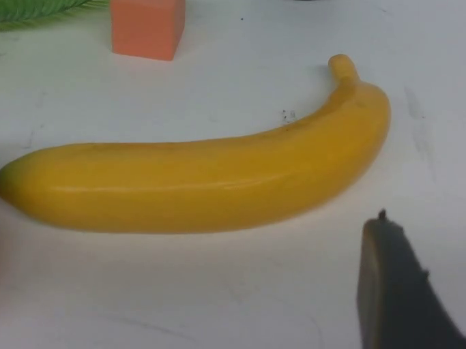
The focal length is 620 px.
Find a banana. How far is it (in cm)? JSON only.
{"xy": [196, 178], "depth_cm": 25.5}
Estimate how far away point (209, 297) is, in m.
0.249
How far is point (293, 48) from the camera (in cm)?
37.0
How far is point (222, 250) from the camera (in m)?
0.266
